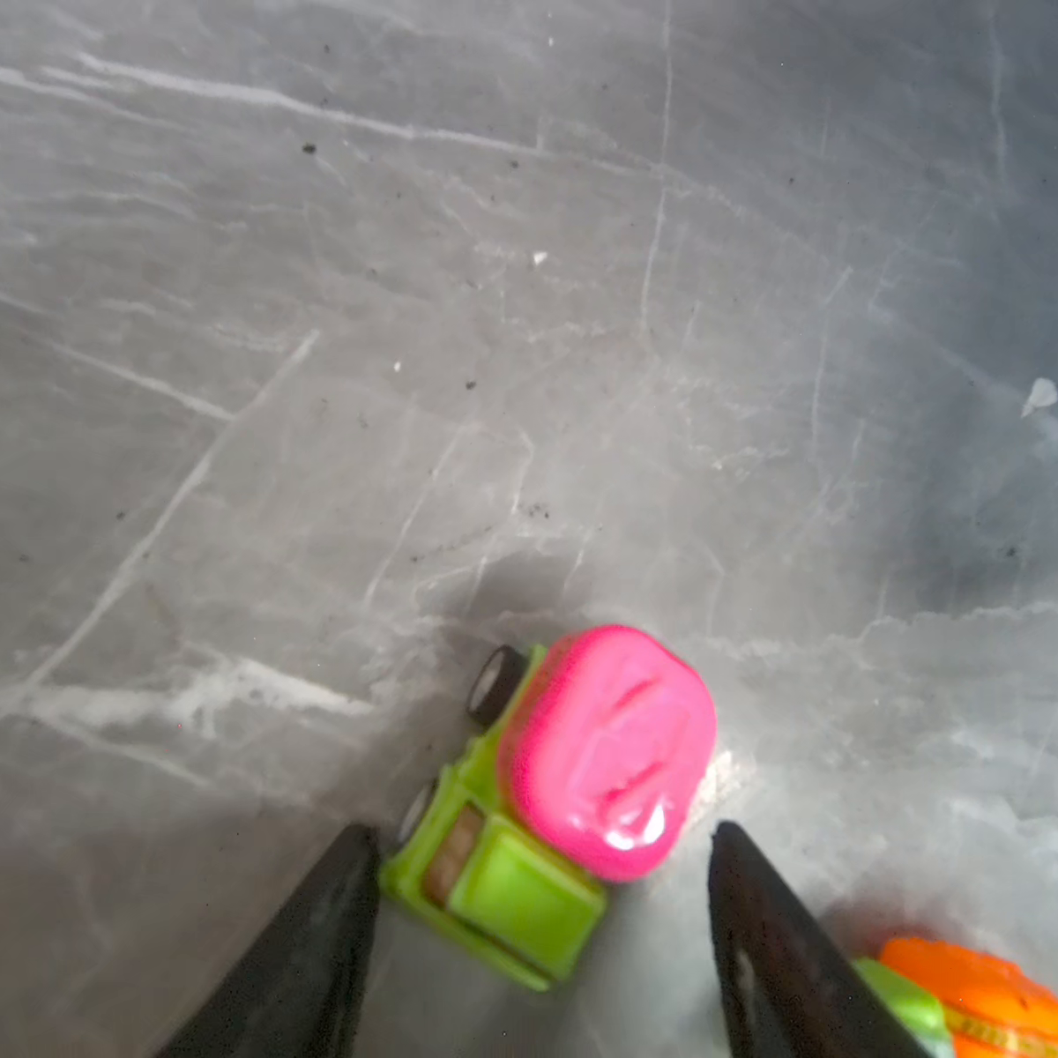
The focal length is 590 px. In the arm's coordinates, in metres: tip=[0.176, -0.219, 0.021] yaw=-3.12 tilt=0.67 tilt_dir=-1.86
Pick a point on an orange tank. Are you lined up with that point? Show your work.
Orange tank: pixel (1008, 1016)
Spot straight below the gripper: (538, 860)
Offset right in the picture ≈ 0.075 m
Offset up in the picture ≈ -0.026 m
Picture right, in the arm's axes = (cos(yaw), sin(yaw)) = (cos(-3.12), sin(-3.12)) = (-1.000, -0.022)
Picture up, in the arm's axes = (-sin(yaw), cos(yaw)) = (0.022, -1.000)
Move = offset right × picture right + offset up × picture up = 0.075 × (-1.000, -0.022) + (-0.026) × (0.022, -1.000) = (-0.076, 0.024) m
New position = tip + move = (0.176, -0.219) + (-0.076, 0.024) = (0.100, -0.195) m
Length of the move = √((-0.076)² + 0.024²) = 0.080 m
Lined up (within 0.02 m)? 0.080 ≥ 0.02, so no
